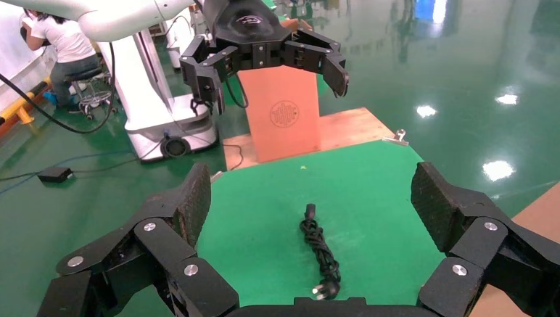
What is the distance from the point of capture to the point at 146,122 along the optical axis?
1.758 meters

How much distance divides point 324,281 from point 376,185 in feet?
0.955

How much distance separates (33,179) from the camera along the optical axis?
1.940 m

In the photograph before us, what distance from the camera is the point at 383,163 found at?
78.4 centimetres

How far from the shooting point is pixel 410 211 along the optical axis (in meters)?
0.642

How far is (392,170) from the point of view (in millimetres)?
756

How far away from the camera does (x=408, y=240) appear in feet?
1.925

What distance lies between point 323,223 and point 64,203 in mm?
1669

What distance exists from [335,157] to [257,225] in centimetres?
28.9

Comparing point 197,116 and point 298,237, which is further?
point 197,116

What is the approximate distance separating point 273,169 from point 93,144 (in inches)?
74.52

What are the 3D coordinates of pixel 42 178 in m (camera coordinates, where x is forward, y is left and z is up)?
(1.904, 1.396, -0.119)

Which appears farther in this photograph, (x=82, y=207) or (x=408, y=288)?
(x=82, y=207)

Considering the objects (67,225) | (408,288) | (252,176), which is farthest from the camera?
(67,225)

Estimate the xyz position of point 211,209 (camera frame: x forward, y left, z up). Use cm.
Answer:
(69.8, 14.9, -11.1)

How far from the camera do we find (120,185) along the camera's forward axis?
1.814 metres

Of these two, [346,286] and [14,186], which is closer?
[346,286]

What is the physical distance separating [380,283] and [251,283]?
218 mm

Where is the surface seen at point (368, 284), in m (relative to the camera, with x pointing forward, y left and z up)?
(0.522, -0.149, -0.211)

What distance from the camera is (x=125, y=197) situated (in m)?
1.729

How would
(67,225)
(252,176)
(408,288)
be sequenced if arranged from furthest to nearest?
1. (67,225)
2. (252,176)
3. (408,288)

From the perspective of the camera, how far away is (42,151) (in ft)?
7.215

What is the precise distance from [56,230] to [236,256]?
4.715ft
